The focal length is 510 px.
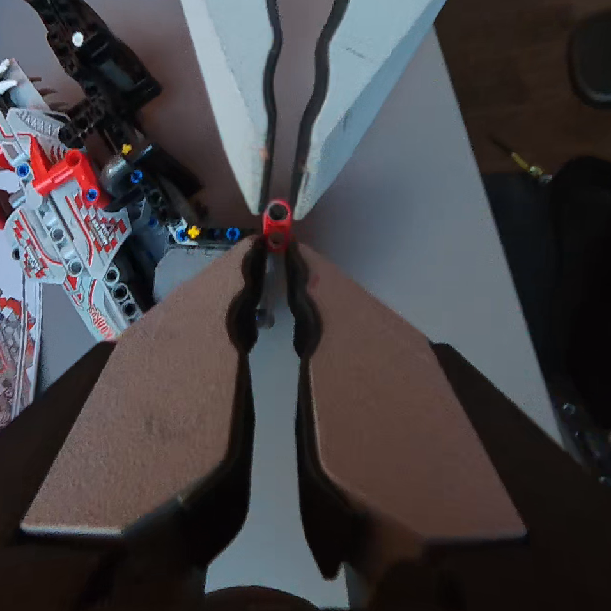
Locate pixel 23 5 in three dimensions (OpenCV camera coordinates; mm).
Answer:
(-177, -187, 305)

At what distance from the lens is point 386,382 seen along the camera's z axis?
0.09 meters

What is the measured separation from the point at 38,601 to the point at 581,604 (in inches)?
2.38

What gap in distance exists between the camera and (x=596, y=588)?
2.42 inches

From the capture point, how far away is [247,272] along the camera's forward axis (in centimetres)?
11.5

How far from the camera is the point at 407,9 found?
0.11m

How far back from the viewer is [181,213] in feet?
0.69

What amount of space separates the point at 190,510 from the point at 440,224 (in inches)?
8.81

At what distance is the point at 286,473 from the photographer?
0.753ft

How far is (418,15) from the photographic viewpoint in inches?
4.46

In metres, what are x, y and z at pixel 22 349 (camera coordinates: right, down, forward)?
(-0.138, 0.021, 0.242)

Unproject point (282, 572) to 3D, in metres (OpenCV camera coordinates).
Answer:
(-0.011, 0.112, 0.219)

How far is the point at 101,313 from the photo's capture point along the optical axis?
20.3 centimetres

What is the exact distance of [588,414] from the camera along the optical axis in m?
0.30
